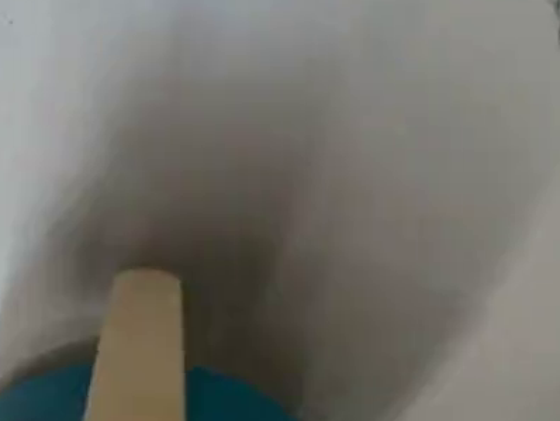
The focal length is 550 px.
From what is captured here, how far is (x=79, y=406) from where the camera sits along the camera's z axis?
23.1cm

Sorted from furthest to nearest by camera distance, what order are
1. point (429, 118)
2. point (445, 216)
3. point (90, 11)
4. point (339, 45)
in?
point (445, 216) > point (429, 118) > point (339, 45) > point (90, 11)

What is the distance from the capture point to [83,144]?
245 millimetres

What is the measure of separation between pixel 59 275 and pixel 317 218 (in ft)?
0.440

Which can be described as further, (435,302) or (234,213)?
(435,302)

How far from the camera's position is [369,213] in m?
0.284

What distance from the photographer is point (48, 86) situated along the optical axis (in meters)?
0.234

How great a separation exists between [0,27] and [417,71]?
0.597 feet

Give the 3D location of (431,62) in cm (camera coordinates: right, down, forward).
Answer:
(6.7, -6.6, 26.1)

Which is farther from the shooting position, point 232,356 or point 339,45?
point 232,356

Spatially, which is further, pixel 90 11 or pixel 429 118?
pixel 429 118

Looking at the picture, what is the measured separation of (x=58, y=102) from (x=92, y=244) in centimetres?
7.0

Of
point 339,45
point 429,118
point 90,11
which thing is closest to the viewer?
point 90,11

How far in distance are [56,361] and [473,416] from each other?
0.260 meters

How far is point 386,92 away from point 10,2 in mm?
167

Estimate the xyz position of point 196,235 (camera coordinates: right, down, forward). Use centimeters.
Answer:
(-4.2, 1.3, 27.2)

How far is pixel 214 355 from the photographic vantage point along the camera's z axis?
0.986 feet

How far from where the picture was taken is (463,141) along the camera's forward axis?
0.914ft

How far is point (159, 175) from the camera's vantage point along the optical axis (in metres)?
0.257

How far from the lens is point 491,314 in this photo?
1.054ft

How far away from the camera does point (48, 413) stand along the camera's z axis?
0.229 m

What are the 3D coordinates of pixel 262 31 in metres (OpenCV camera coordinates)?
(-0.008, -0.076, 0.243)

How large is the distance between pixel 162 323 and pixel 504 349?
214mm
